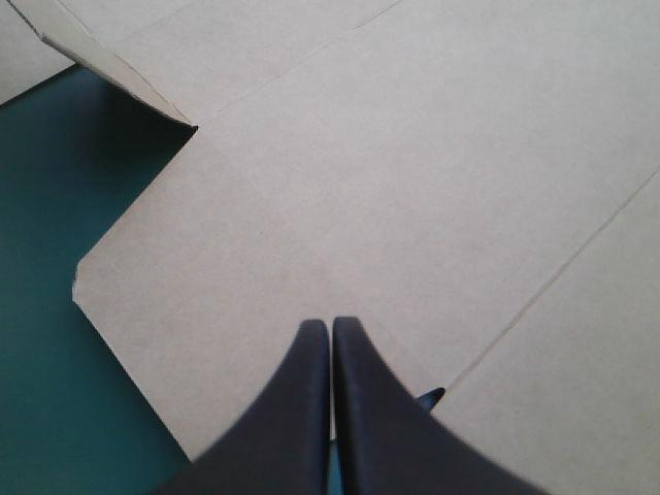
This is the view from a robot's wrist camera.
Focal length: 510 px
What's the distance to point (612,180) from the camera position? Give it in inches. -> 11.5 in.
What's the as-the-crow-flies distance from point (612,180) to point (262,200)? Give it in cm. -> 19.7 cm.
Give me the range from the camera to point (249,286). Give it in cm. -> 25.3 cm.
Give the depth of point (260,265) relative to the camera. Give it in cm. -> 25.8 cm.
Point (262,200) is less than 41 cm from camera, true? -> Yep.
